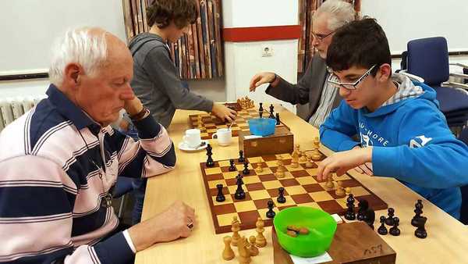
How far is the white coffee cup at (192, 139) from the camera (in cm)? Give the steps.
Endpoints: (192, 128), (192, 148)
Real size ≈ 10.3 cm
Size in pixels = 148 - 128 = 20 px
Focal length ≈ 370 px
Depth = focal length * real size / size in pixels = 370 * 10.3 / 20 = 190.6 cm
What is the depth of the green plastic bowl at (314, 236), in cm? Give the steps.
Endpoints: (273, 226), (337, 226)
Real size ≈ 16.5 cm
Size in pixels = 337 - 273 = 64 px
Depth = focal length * real size / size in pixels = 370 * 16.5 / 64 = 95.4 cm
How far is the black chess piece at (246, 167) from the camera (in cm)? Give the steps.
Endpoints: (247, 159), (245, 175)
Real size ≈ 6.5 cm
Size in pixels = sqrt((247 - 245)^2 + (175 - 159)^2) = 16 px
Depth = focal length * real size / size in pixels = 370 * 6.5 / 16 = 150.3 cm
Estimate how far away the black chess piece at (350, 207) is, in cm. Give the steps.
Endpoints: (350, 193), (349, 220)
Real size ≈ 9.0 cm
Size in pixels = sqrt((350 - 349)^2 + (220 - 193)^2) = 27 px
Depth = focal length * real size / size in pixels = 370 * 9.0 / 27 = 123.3 cm
